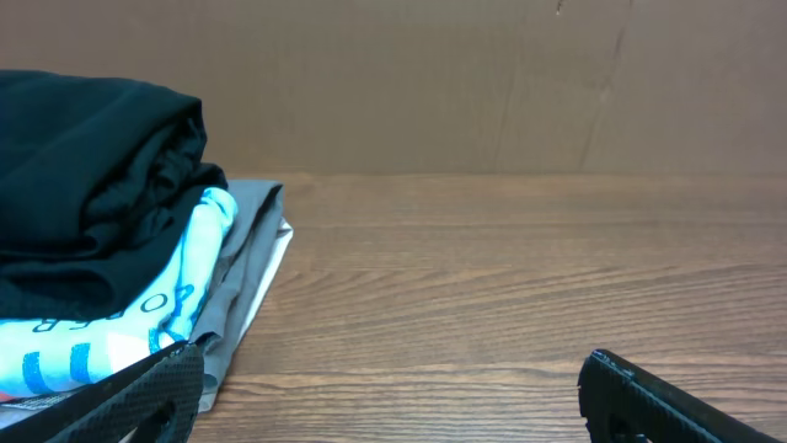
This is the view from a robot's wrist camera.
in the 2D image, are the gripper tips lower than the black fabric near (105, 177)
Yes.

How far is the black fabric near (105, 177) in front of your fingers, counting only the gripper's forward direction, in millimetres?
160 millimetres.

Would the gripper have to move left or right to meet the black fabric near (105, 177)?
Left.

